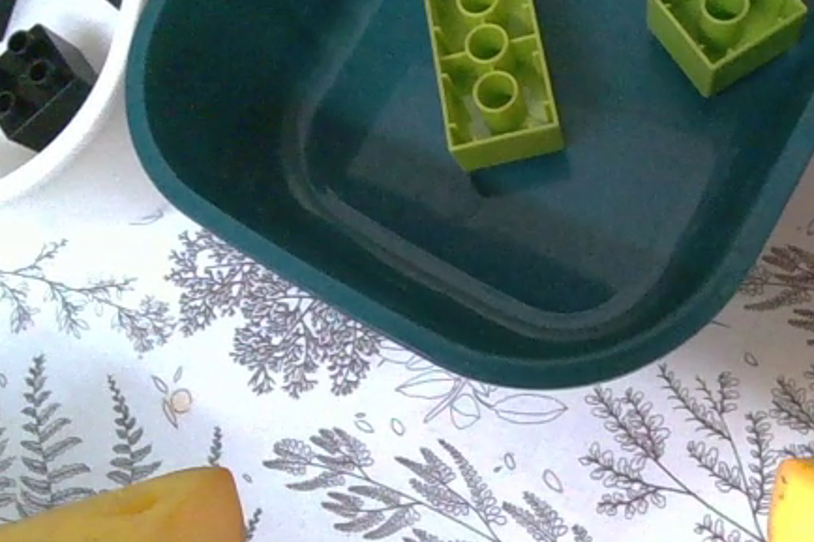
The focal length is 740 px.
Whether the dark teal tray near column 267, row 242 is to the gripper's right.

Nope.

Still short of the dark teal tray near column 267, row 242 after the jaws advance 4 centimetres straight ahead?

Yep.

